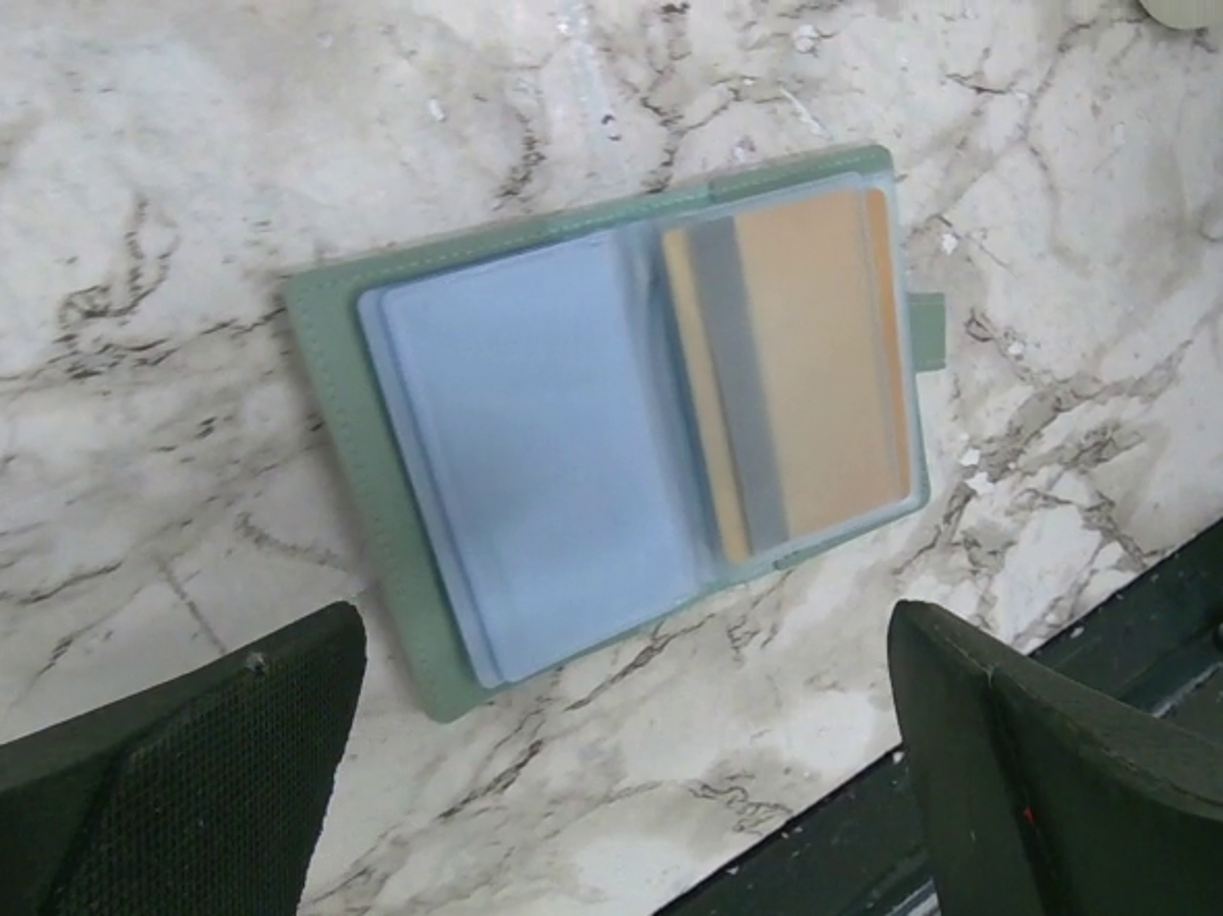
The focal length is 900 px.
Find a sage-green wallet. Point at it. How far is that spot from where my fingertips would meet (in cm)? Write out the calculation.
Where the fingertips would meet: pixel (625, 621), depth ≈ 14.9 cm
Sage-green wallet: pixel (608, 374), depth ≈ 20.6 cm
Forward = object depth - fingertip depth = 20.6 - 14.9 = 5.7 cm
Right of the fingertips ≈ -0.7 cm
Down from the fingertips ≈ -4.9 cm
Straight-line distance = √(forward² + right² + down²) = √(5.7² + (-0.7)² + (-4.9)²) = 7.5 cm
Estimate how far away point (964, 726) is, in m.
0.114
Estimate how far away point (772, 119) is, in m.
0.226
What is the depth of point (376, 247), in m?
0.186
